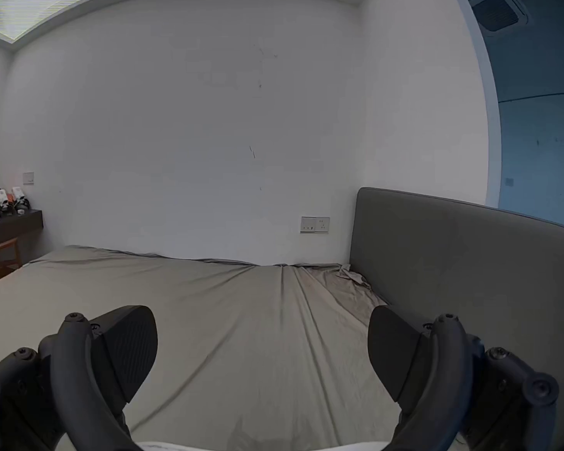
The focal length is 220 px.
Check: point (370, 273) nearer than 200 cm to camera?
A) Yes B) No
A
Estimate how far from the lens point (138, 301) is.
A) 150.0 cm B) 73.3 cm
B
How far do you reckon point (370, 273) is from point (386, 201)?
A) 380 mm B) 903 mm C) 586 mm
A
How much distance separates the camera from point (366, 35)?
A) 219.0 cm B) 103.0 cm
B
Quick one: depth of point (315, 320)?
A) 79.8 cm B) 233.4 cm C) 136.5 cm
A
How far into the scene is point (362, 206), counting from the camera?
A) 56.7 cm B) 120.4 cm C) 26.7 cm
B
